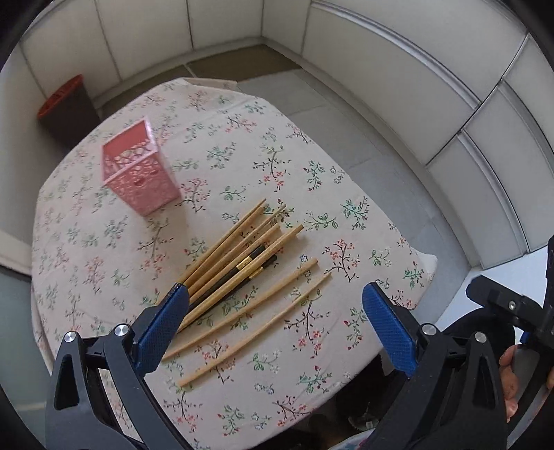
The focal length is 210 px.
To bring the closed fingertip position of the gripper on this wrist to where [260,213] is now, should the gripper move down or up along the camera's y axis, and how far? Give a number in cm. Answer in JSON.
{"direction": "up", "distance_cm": 5.3}

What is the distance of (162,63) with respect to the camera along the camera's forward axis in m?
0.740

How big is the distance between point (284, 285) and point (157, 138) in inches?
12.73

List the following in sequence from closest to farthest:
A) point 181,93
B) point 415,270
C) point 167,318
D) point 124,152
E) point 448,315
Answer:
point 167,318 < point 124,152 < point 415,270 < point 181,93 < point 448,315

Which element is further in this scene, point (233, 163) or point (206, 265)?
point (233, 163)

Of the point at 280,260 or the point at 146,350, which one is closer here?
the point at 146,350

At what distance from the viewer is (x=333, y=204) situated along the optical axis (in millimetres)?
292

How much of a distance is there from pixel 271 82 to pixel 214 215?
0.819m

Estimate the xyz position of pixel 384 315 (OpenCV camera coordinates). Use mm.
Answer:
(50, 41, 84)

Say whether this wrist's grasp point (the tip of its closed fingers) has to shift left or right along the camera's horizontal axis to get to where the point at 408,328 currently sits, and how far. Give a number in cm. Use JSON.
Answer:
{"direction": "right", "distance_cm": 5.3}

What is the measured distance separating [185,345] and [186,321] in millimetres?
31

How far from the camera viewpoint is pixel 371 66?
524mm

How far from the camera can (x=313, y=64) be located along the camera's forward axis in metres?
0.742

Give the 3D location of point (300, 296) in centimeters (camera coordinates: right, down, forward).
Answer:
(2.7, 8.2, 24.0)

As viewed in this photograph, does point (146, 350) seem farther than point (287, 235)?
No

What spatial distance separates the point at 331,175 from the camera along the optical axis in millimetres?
309

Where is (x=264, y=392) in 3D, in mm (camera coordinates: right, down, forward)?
(-15, 196, 197)

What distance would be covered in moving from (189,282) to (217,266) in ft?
0.131

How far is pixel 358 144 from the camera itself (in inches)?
27.27

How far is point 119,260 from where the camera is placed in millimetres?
237

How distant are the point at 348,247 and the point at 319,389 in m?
0.190

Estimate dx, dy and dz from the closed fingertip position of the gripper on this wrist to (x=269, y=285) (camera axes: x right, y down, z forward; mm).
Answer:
(-9, 35, 116)

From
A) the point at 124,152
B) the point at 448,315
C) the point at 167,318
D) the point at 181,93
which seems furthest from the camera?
the point at 448,315

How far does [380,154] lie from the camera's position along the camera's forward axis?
27.08 inches

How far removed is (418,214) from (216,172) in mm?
650

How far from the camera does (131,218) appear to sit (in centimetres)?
26.0

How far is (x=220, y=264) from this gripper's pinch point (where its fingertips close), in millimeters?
134
